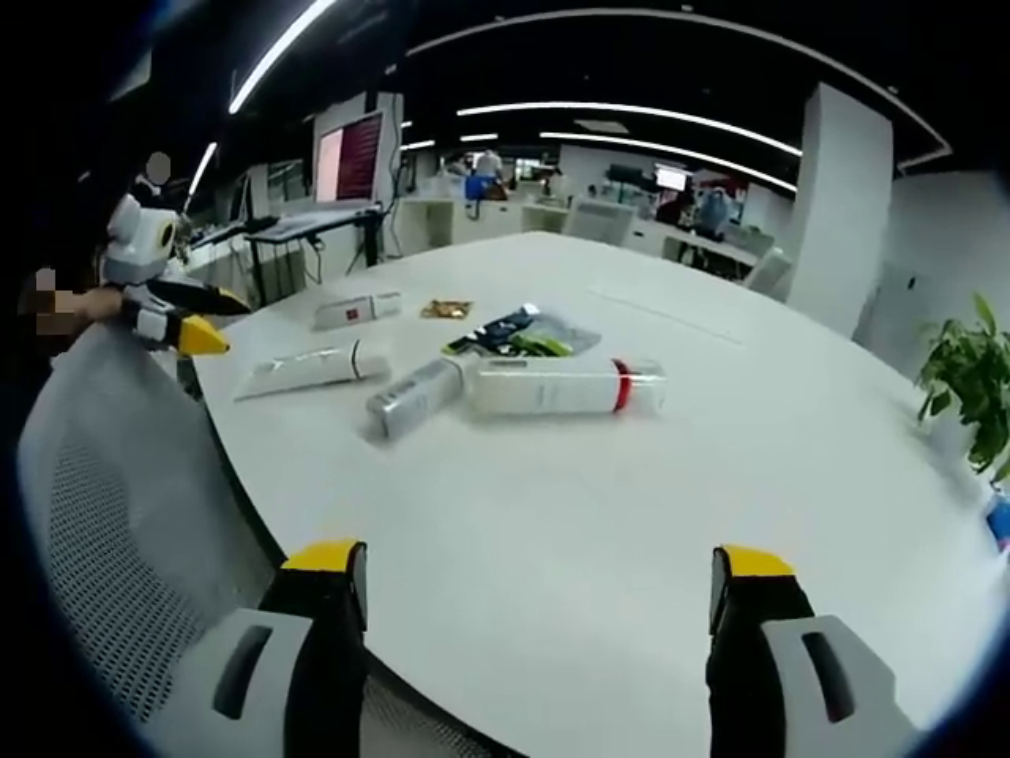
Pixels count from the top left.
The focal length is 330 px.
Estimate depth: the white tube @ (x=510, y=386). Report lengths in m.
Roughly 0.259 m.
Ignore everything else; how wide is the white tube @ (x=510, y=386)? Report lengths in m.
Roughly 0.044 m.
